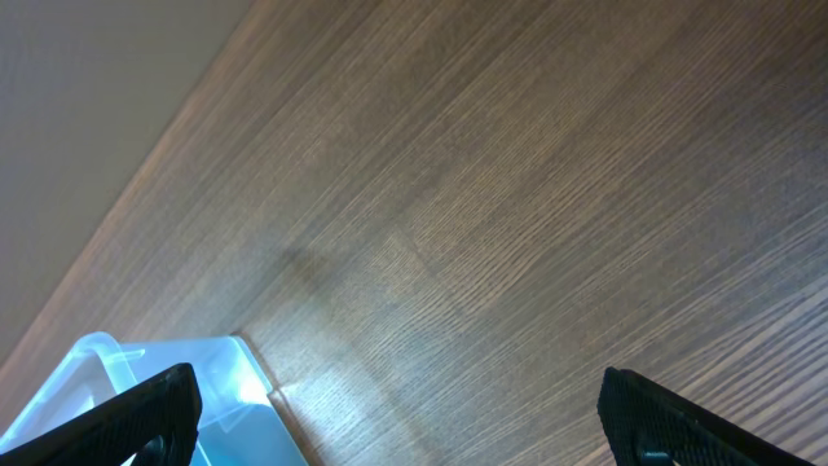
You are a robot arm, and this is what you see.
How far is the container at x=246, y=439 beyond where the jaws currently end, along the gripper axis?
17 cm

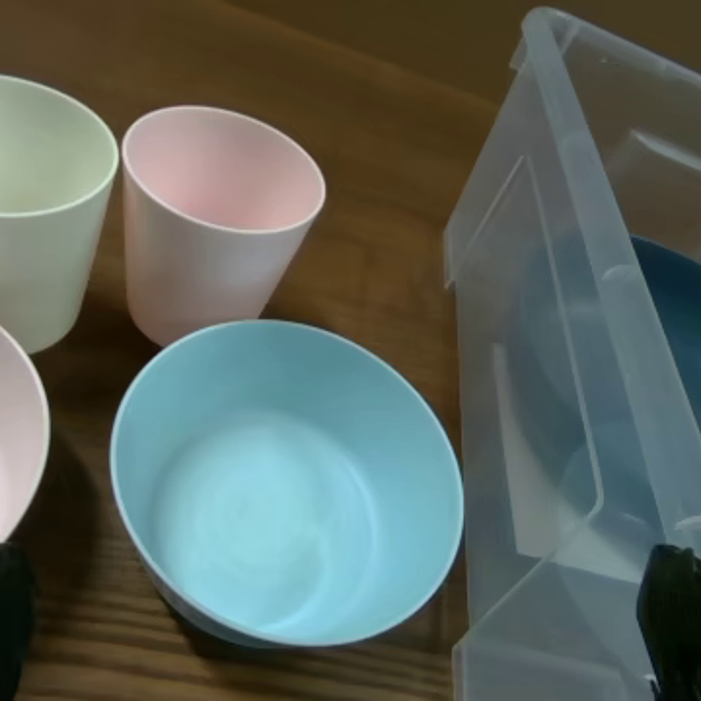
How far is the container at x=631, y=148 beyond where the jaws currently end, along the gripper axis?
31 cm

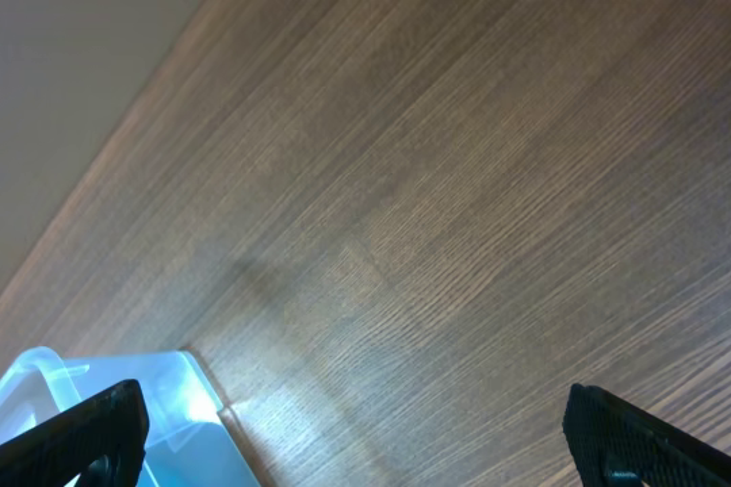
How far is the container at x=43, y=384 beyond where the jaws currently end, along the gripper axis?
17 cm

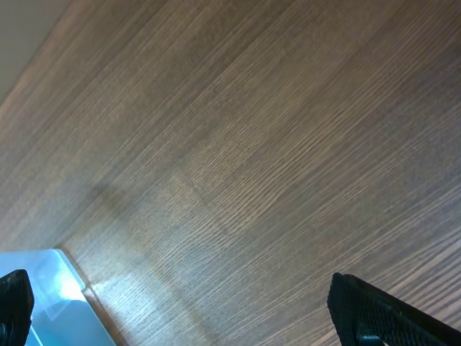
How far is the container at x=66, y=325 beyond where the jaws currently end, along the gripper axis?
17 cm

